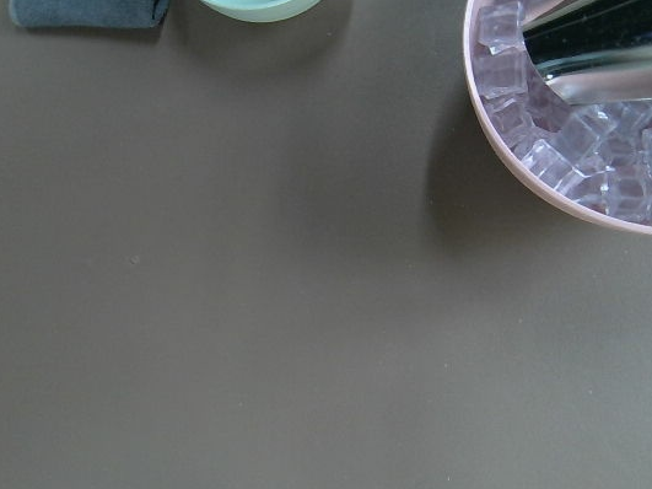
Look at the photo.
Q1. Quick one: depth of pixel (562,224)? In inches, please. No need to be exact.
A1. About 14 in.

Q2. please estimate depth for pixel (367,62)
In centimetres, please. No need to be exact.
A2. Somewhere near 40 cm.

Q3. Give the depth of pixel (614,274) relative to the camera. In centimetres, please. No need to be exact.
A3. 36 cm or so.

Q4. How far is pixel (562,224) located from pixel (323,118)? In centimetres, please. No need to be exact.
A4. Somewhere around 17 cm.

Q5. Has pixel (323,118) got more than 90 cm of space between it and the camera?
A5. no

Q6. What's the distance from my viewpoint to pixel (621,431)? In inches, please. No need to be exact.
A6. Approximately 14 in.

